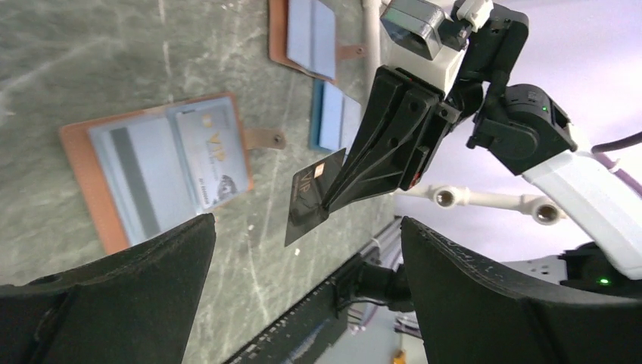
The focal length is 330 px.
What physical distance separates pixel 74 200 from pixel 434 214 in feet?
2.523

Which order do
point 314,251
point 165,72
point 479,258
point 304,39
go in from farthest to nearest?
1. point 314,251
2. point 304,39
3. point 165,72
4. point 479,258

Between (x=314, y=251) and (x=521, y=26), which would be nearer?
(x=521, y=26)

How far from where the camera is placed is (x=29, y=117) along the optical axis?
7.64 inches

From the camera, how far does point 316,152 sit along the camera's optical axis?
1.581 feet

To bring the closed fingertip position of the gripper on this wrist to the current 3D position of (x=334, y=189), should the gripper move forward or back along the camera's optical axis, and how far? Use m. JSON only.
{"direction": "forward", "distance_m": 0.133}

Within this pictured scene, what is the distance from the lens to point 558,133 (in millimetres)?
295

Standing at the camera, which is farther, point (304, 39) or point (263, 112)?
point (304, 39)

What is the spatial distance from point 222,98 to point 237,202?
108mm

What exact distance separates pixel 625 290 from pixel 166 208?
48.4cm

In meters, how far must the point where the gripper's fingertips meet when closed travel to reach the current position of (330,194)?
0.135

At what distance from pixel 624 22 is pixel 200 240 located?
0.822m

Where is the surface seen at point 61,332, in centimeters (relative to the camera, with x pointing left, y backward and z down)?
(4.9, -6.1, 2.8)

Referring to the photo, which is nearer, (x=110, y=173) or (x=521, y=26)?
(x=110, y=173)

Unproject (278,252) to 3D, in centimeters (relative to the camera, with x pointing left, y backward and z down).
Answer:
(5.3, -41.6, 8.7)

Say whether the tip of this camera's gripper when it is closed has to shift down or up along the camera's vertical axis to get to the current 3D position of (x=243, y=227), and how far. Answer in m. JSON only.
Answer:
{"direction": "down", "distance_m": 0.030}

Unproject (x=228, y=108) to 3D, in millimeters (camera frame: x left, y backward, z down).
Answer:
(88, -311, -72)

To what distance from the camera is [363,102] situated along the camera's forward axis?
0.605 metres

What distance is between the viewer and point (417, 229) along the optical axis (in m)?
0.124

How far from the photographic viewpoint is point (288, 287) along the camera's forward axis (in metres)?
0.442

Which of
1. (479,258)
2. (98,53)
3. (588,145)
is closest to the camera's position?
(479,258)

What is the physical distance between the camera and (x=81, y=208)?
221 millimetres

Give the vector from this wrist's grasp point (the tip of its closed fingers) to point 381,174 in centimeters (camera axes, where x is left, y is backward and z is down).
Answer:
(-6.1, -14.4, -2.6)

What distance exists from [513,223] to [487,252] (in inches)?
3.62

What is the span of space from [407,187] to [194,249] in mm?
231

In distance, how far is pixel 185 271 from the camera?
117mm

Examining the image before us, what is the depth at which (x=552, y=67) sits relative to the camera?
65.4 centimetres
